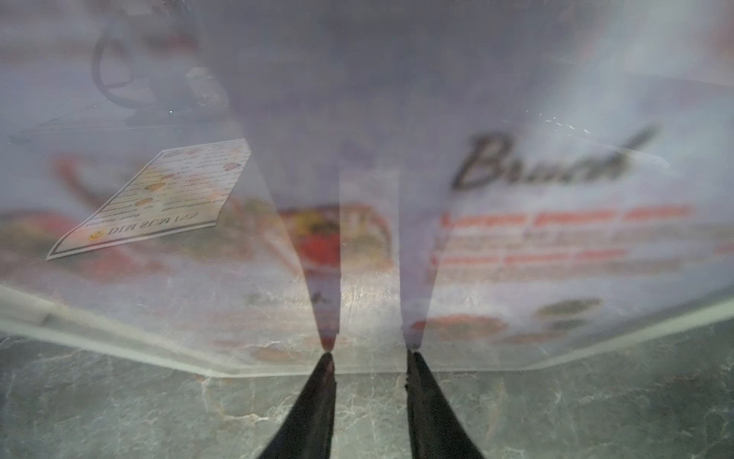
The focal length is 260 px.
### What's the z-distance of pixel [673, 403] from the camera?
About 5.1 inches

### What depth does the camera see pixel [534, 366] at?
About 5.4 inches

### Checking: how far is pixel [120, 382] from my camera right now?
About 5.7 inches

